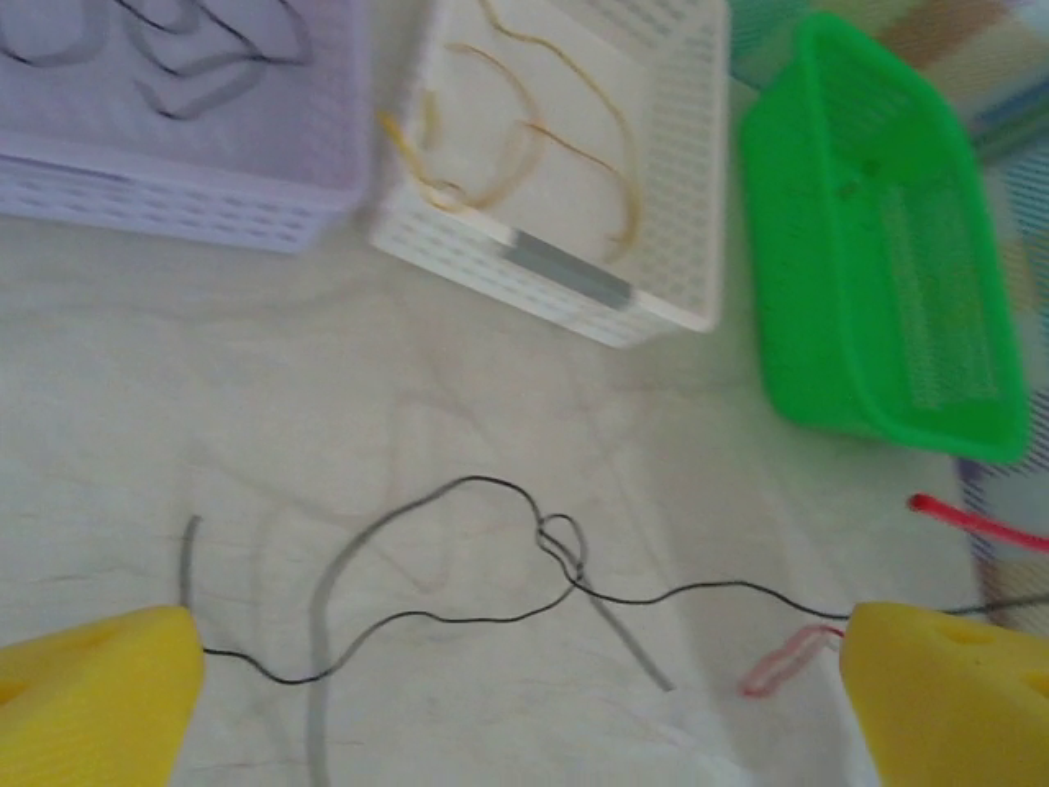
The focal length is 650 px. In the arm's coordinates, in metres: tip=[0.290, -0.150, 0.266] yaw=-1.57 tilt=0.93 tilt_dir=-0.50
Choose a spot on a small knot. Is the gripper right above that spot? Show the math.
Small knot: pixel (561, 541)
Going straight down, the gripper lands at: (227, 622)
Error right in the image: about 0.184 m
Error up in the image: about 0.044 m
Image right, in the arm's axes = (cos(yaw), sin(yaw)) = (cos(-1.57), sin(-1.57)) = (0.001, -1.000)
Image up, in the arm's axes = (-sin(yaw), cos(yaw)) = (1.000, 0.001)
Move = error right * image right + error up * image up = 0.184 * (0.001, -1.000) + 0.044 * (1.000, 0.001) = (0.044, -0.184) m
Target = tip + move = (0.290, -0.150) + (0.044, -0.184) = (0.334, -0.334) m
Length of the move = sqrt(0.044^2 + (-0.184)^2) = 0.189 m
Lined up (within 0.02 m)? 0.189 >= 0.02, so no
